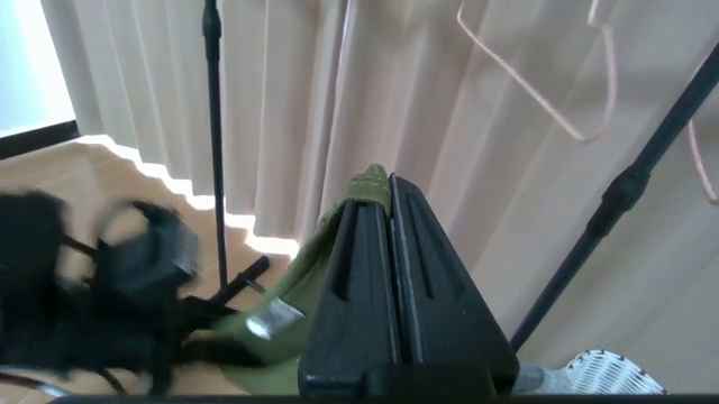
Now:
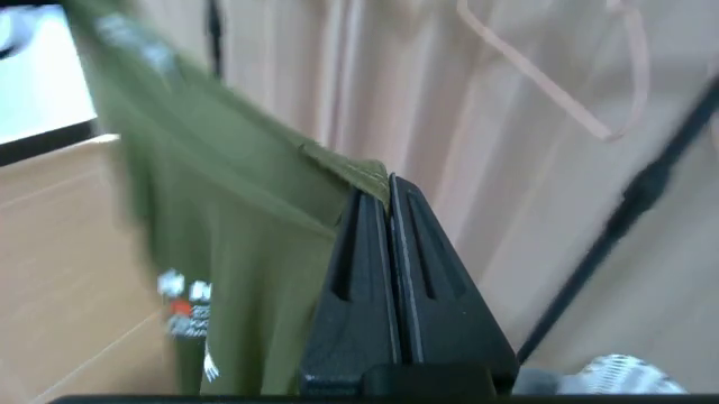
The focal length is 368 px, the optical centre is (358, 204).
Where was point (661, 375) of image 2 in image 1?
[636, 369]
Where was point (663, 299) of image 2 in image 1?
[641, 296]
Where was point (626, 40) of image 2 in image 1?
[606, 52]
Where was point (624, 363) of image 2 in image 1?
[603, 358]
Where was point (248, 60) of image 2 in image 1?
[242, 63]
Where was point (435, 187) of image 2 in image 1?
[425, 190]
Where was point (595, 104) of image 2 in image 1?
[578, 112]
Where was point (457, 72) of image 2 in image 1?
[448, 79]
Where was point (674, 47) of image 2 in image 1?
[649, 60]
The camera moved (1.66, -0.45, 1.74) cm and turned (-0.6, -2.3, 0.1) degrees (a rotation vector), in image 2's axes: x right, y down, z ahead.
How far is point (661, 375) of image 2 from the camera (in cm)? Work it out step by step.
Match in image 1: (636, 369)
Lens distortion: small
Corrected for the turn = (636, 369) rotated by (0.6, 2.3, -0.1) degrees = (659, 369)
Shift in y = 369 - 375 = -6 px, too small to triangulate
Depth ≈ 60.8 cm
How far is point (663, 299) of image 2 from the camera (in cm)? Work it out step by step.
Match in image 1: (641, 296)
Lens distortion: small
Corrected for the turn = (641, 296) rotated by (0.6, 2.3, -0.1) degrees = (665, 294)
Shift in y = 294 - 299 = -5 px, too small to triangulate
Depth ≈ 73.1 cm
